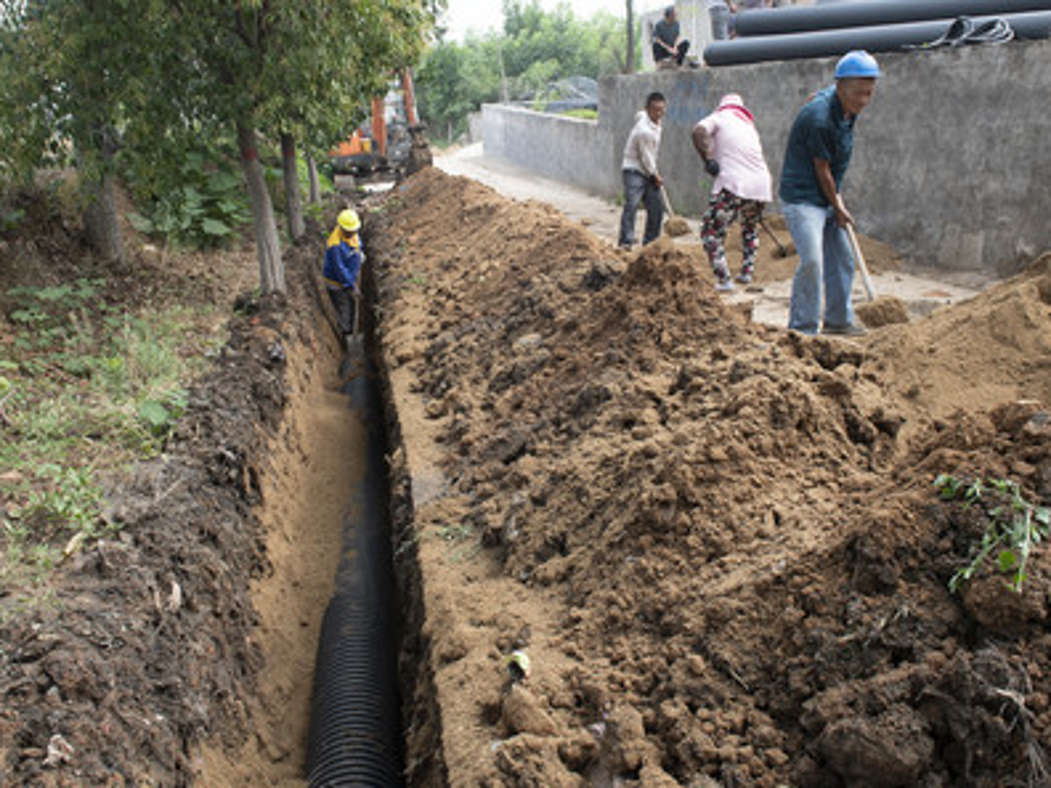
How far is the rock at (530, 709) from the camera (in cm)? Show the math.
Opposite edges: (510, 687), (552, 735)
Actual span: about 18.4 cm
Span in the image = sqrt((552 - 510)^2 + (735 - 687)^2) = 64 px
Focal length: about 870 px
Depth = focal length * actual span / span in the image = 870 * 18.4 / 64 = 250.1 cm
